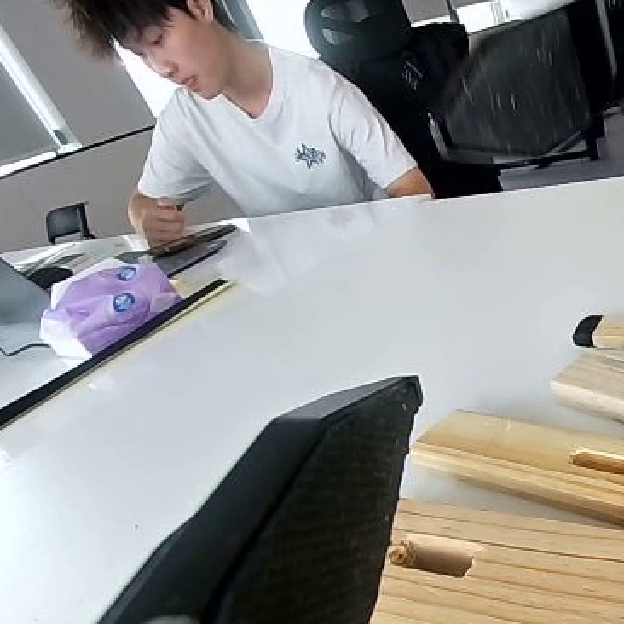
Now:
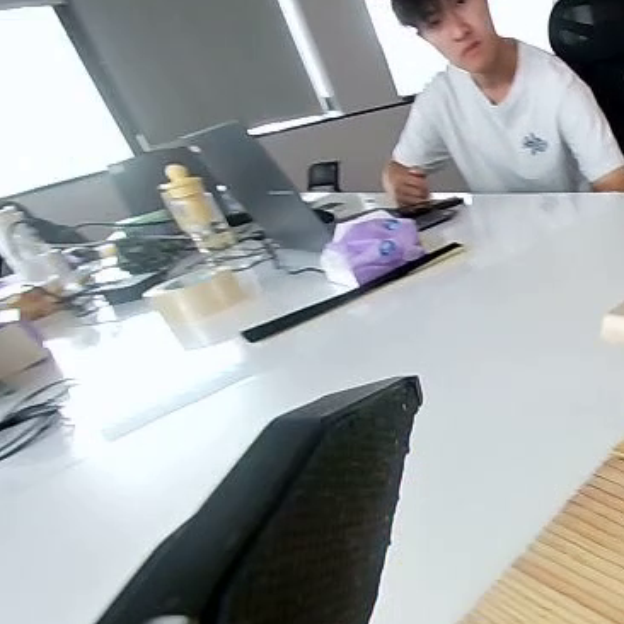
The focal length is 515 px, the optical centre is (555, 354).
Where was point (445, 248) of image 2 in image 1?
[207, 287]
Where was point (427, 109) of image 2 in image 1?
[172, 132]
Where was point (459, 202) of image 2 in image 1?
[230, 230]
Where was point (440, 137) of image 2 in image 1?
[195, 160]
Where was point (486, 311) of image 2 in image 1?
[256, 355]
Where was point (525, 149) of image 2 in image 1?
[300, 162]
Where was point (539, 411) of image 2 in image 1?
hidden
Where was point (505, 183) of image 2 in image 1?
[285, 200]
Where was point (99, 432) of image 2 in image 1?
out of view
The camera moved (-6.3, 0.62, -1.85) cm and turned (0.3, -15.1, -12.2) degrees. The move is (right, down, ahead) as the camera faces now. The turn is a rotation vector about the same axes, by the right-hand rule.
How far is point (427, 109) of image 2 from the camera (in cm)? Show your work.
In image 1: (172, 132)
Lens distortion: small
With the camera's turn undone = (172, 132) rotated by (-0.3, 15.1, 12.2) degrees = (397, 110)
Parallax in x = 397 - 427 = -30 px
Pixels from centre = 397 - 555 = -158 px
Depth = (focal length * move right - pixels from centre * move ahead) / parallax = (515 * (-6.3) - (-158) * (-1.85)) / (-30) = (-3244.5 - 292.3) / (-30) = -3536.8 / (-30) = 117.9 cm
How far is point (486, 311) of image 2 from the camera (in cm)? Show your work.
In image 1: (256, 355)
Lens distortion: small
With the camera's turn undone = (256, 355) rotated by (-0.3, 15.1, 12.2) degrees = (421, 314)
Parallax in x = 421 - 486 = -65 px
Pixels from centre = 421 - 555 = -134 px
Depth = (focal length * move right - pixels from centre * move ahead) / parallax = (515 * (-6.3) - (-134) * (-1.85)) / (-65) = (-3244.5 - 247.9) / (-65) = -3492.4 / (-65) = 53.7 cm
